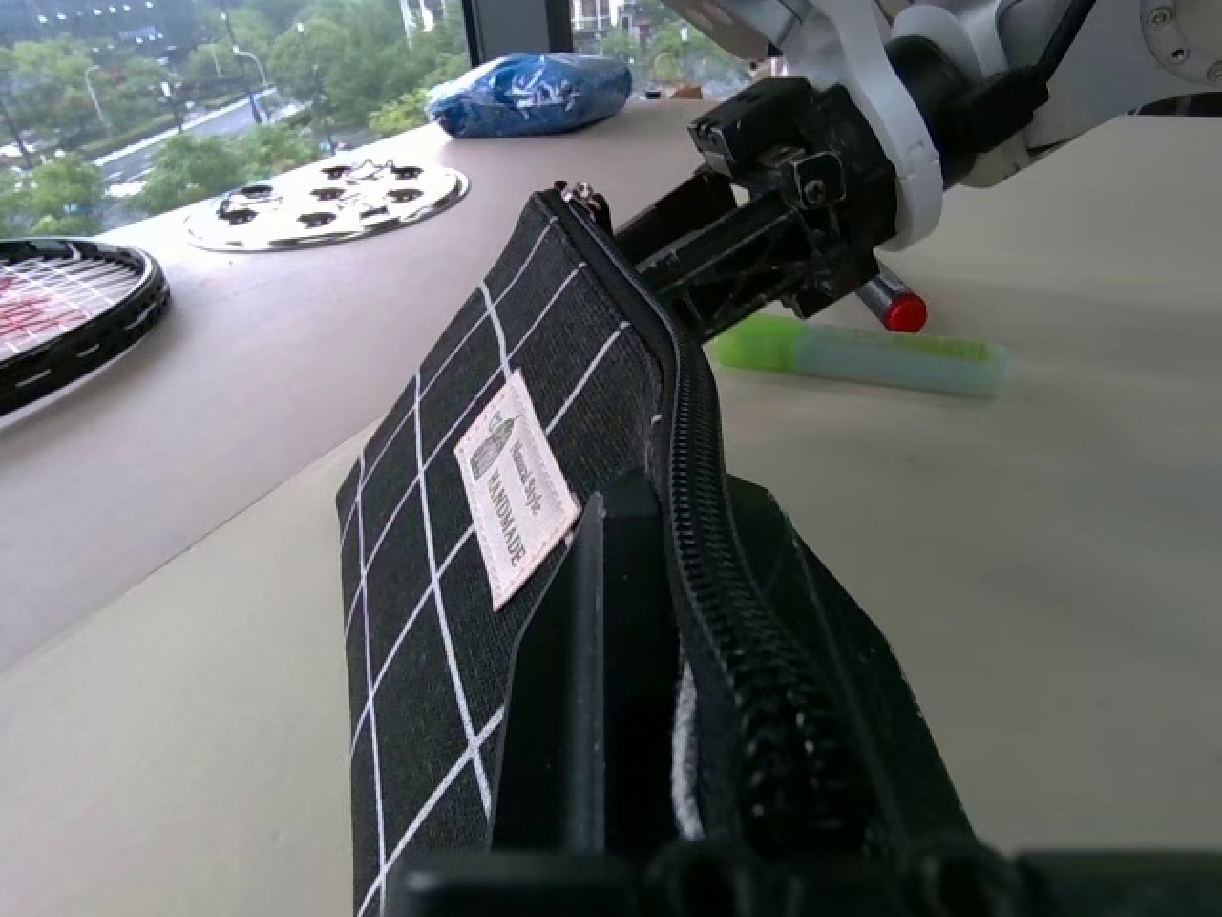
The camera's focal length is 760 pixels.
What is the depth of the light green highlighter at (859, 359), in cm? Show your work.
Real span ≈ 1.9 cm
Opposite edges: (857, 380), (863, 331)
Span in the image = sqrt((863 - 857)^2 + (380 - 331)^2) = 49 px
Distance from the camera = focal length * real span / span in the image = 760 * 1.9 / 49 = 29.5 cm
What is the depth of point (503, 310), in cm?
19.4
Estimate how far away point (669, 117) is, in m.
0.70
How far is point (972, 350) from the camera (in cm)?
28.0
